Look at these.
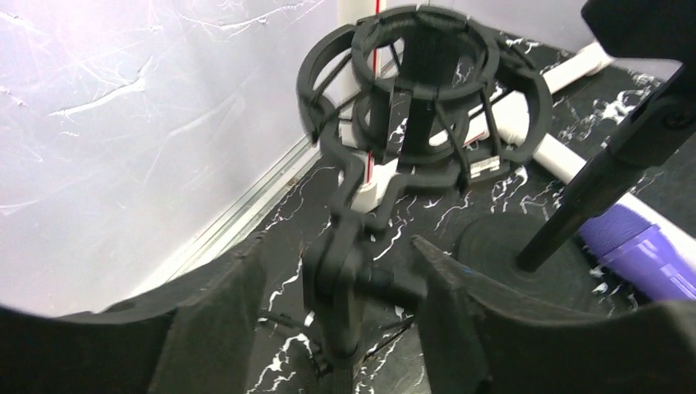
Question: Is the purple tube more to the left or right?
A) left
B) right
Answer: B

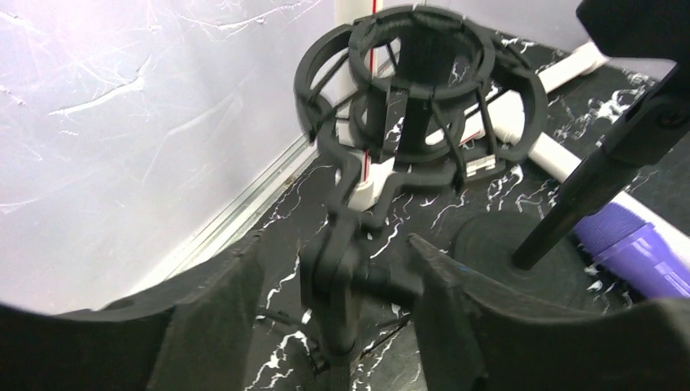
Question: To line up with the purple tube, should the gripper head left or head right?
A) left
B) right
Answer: B

